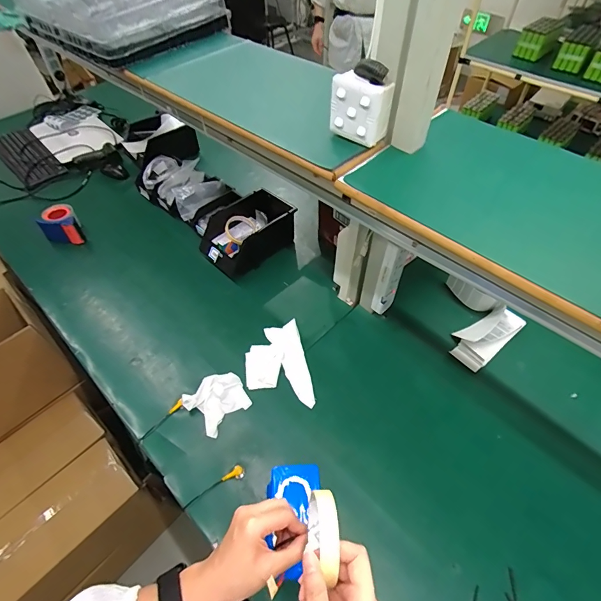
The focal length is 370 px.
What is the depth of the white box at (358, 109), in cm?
57.5
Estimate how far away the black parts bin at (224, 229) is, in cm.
106.0
